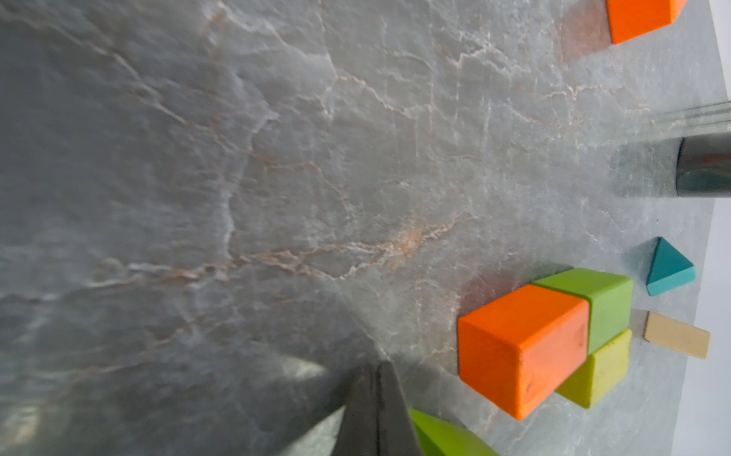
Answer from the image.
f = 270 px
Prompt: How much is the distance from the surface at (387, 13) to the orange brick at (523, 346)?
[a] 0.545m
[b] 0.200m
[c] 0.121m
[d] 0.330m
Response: c

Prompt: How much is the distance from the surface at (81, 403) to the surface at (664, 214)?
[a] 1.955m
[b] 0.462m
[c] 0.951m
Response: b

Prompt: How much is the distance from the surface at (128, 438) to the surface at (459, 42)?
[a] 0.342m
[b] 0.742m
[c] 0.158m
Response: c

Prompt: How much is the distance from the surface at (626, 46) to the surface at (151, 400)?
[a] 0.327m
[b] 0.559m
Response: a

